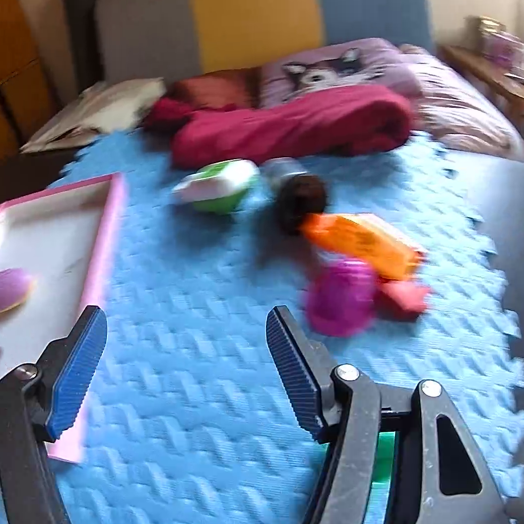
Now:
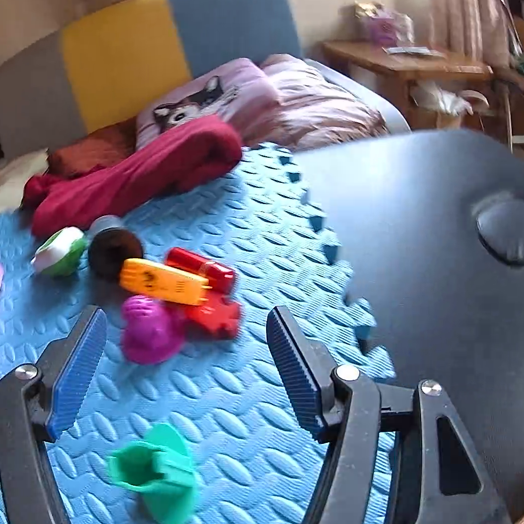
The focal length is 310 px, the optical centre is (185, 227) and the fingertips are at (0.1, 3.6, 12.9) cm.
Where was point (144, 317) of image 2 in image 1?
[356, 283]
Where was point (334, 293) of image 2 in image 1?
[492, 299]
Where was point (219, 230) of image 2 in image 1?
[393, 207]
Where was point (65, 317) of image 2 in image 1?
[223, 263]
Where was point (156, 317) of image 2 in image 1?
[366, 286]
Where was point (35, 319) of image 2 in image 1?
[177, 258]
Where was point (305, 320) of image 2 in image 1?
[472, 317]
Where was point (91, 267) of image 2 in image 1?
[272, 212]
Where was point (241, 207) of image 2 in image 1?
[410, 189]
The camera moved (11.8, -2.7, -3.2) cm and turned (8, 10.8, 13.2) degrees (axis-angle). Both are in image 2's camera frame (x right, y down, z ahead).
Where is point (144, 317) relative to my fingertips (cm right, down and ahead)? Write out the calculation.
Match in image 1: (356, 283)
Lens distortion: too large to triangulate
Depth ~ 22.2 cm
Right of the camera ~ -3.0 cm
Down from the camera ~ 6.7 cm
From the fingertips = (right, down, depth) - fingertips = (-3.0, 6.7, 22.2) - (0.1, 3.6, 12.9) = (-3.1, 3.1, 9.3) cm
Between the fingers? no
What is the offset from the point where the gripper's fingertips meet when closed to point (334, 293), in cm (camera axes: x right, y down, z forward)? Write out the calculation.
Match in image 1: (492, 299)
Lens distortion: too large to triangulate
Depth ~ 23.6 cm
Right of the camera ~ 12.6 cm
Down from the camera ~ 5.6 cm
From the fingertips = (right, down, depth) - fingertips = (12.6, 5.6, 23.6) - (0.1, 3.6, 12.9) = (12.5, 2.0, 10.7) cm
Between the fingers? no
